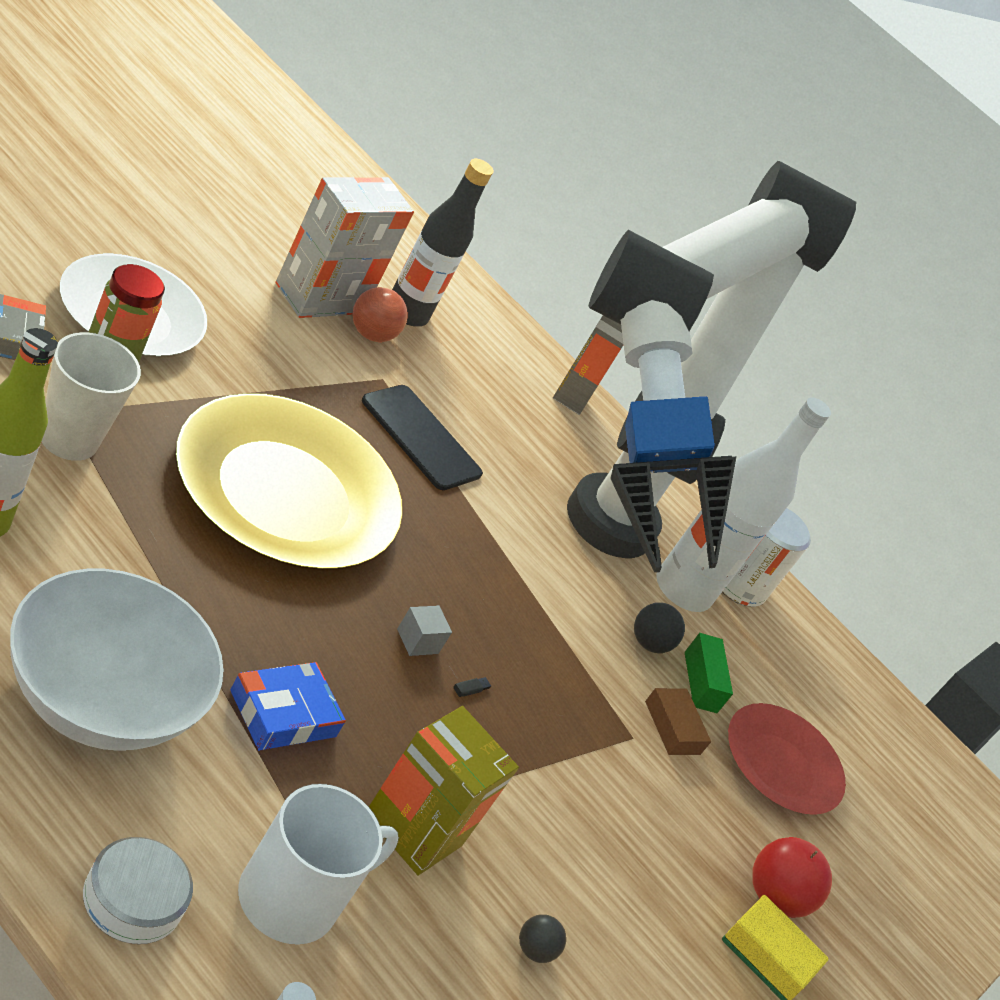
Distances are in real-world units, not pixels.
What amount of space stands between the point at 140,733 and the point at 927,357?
10.913 ft

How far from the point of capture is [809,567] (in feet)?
11.851

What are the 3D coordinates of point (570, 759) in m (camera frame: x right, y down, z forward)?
(0.072, 0.265, 1.766)

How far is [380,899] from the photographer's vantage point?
60.78 inches

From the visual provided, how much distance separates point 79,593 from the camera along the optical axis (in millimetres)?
1577

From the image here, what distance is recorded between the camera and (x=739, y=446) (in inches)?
150.34

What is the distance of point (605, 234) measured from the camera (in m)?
4.220

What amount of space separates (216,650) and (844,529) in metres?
2.419

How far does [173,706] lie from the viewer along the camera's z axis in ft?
5.152

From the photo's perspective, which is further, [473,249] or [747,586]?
[473,249]

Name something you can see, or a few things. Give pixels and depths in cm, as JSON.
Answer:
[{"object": "ball", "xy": [542, 938], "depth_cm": 154.3}, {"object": "box", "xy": [343, 244], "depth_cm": 202.6}]

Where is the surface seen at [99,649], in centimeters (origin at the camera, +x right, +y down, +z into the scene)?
(-37.0, 13.8, 159.5)

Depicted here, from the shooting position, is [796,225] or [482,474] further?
[482,474]

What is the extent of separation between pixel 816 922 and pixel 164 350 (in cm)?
92.7

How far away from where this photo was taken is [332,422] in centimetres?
194.0

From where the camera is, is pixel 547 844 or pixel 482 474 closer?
pixel 547 844

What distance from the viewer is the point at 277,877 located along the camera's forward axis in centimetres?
142.8

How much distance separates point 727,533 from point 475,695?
0.365 m
